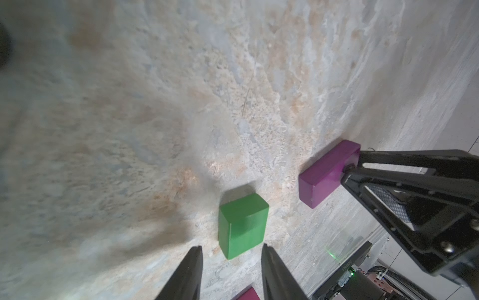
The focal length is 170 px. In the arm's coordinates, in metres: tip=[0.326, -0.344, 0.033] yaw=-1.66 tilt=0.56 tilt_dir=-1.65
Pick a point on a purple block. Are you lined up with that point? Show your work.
Purple block: pixel (320, 179)
Going straight down, the gripper lands at: (223, 237)
Gap right in the picture ≈ 0.078 m
Gap up in the picture ≈ 0.016 m
Picture right, in the arm's axes = (cos(yaw), sin(yaw)) = (cos(-1.66), sin(-1.66)) = (-0.089, -0.996)
Picture up, in the arm's axes = (-sin(yaw), cos(yaw)) = (0.996, -0.089)
Move = gap right * picture right + gap up * picture up = 0.078 * (-0.089, -0.996) + 0.016 * (0.996, -0.089) = (0.009, -0.079) m
Target = tip + move = (0.326, -0.344) + (0.009, -0.079) = (0.335, -0.423) m
Distance to move = sqrt(0.009^2 + (-0.079)^2) = 0.080 m
Lined up (within 0.02 m)? 0.080 >= 0.02, so no
